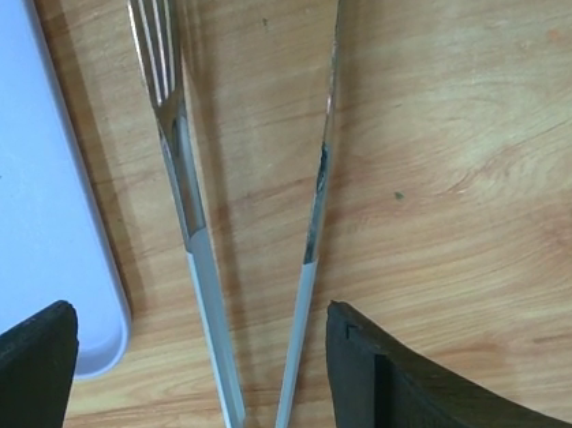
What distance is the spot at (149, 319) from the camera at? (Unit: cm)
around 27.3 centimeters
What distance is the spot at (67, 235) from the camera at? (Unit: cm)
around 25.4 centimeters
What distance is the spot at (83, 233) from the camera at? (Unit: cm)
around 25.3 centimeters
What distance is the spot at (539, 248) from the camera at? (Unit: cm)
around 23.7 centimeters
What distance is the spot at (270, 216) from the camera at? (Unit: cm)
around 24.3 centimeters
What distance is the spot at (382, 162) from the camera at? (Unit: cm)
around 22.9 centimeters
